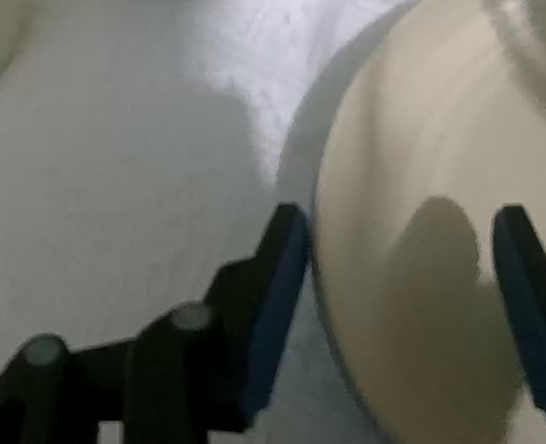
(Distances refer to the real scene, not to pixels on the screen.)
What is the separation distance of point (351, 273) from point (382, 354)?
0.068 ft

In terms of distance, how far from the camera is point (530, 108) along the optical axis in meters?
0.14

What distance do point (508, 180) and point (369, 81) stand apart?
5.0 centimetres

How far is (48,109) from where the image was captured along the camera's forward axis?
0.709ft

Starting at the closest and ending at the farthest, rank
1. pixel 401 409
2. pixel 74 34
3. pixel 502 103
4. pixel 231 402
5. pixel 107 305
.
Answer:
pixel 231 402
pixel 401 409
pixel 502 103
pixel 107 305
pixel 74 34

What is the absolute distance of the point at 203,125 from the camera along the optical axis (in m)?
0.19

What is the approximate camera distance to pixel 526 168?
140 mm

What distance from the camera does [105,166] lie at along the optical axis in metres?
0.20

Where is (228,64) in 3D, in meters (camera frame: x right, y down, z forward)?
(-0.019, -0.062, 0.203)

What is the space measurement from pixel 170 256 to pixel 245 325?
0.09 metres

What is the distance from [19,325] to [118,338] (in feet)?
0.14

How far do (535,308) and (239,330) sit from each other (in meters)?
0.05

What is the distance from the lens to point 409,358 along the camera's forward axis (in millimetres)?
116

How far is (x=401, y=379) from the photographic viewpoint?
0.11m

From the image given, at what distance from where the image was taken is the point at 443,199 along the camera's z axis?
0.460 ft

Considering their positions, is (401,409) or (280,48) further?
(280,48)

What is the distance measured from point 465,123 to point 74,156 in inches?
5.87

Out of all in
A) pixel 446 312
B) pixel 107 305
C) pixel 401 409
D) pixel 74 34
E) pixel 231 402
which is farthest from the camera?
pixel 74 34

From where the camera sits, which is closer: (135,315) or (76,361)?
(76,361)

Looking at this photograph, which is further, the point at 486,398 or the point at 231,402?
the point at 486,398

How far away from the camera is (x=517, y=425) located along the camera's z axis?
10.8 centimetres

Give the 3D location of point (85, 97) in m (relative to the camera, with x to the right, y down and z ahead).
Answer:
(-0.084, -0.049, 0.214)

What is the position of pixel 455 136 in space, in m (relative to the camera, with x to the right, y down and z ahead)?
(0.054, -0.024, 0.146)
